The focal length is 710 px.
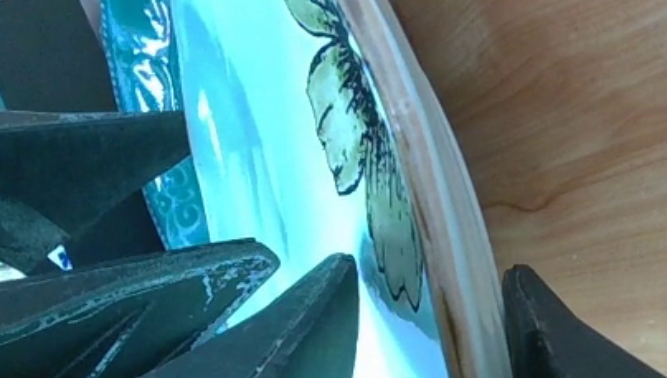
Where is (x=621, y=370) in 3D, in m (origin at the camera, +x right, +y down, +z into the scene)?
(0.035, 0.022, 0.081)

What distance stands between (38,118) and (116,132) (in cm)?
2.2

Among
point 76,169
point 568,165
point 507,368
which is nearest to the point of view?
point 507,368

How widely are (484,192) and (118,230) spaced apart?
202 mm

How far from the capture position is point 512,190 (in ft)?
0.595

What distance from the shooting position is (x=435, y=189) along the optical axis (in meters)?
0.111

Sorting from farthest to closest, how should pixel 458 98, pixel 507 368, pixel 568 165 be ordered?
pixel 458 98
pixel 568 165
pixel 507 368

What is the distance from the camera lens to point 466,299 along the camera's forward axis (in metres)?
0.105

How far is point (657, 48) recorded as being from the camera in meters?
0.134

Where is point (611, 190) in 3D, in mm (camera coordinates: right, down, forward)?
(63, 0, 154)

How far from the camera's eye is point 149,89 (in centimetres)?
30.5

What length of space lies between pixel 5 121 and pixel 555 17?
0.168 meters

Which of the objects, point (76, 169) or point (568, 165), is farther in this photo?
point (76, 169)

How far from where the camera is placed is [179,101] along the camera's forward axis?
293 mm

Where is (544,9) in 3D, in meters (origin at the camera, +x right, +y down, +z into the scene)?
(0.048, -0.041, 0.156)

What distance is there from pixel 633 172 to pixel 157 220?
232mm

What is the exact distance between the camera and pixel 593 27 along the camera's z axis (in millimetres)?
146

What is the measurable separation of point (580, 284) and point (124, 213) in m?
0.231

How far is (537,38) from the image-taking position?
6.31 inches

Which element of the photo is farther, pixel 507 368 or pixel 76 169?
pixel 76 169

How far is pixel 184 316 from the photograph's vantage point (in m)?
0.202

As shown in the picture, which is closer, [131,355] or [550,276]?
[550,276]

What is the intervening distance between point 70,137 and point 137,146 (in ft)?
0.069
